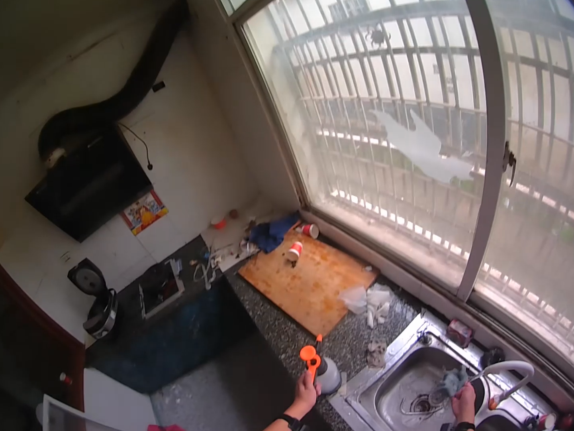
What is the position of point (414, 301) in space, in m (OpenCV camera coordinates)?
(0.530, 0.341, 0.861)

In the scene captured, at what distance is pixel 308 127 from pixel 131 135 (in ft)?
3.51

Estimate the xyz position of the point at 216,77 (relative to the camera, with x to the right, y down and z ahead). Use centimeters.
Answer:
(-45.7, -93.7, 141.2)

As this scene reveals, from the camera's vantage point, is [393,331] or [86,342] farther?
[86,342]

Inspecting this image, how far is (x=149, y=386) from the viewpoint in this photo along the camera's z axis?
1399 millimetres

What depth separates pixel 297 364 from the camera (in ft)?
2.68

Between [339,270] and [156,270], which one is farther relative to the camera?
[156,270]

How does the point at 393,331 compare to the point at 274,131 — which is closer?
the point at 393,331

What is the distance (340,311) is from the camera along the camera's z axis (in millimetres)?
940

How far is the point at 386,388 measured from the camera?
744mm

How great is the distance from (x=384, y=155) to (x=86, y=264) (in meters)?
1.90

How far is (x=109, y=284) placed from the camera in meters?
1.44

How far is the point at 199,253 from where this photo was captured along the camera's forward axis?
1549 mm

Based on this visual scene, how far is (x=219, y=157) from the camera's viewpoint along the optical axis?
1.72 metres

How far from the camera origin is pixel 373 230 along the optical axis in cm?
114.2

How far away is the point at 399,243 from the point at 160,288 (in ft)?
4.72

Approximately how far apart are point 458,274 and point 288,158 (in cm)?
95.6

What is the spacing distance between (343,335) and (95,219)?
169.7 cm

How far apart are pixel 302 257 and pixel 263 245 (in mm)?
267

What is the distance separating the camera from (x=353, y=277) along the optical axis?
1.04 metres

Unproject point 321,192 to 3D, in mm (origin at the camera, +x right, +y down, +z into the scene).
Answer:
(207, -141, 1468)

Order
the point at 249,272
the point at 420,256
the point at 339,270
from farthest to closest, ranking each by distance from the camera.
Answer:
1. the point at 249,272
2. the point at 339,270
3. the point at 420,256

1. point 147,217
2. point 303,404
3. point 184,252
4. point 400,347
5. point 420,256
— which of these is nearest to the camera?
point 303,404
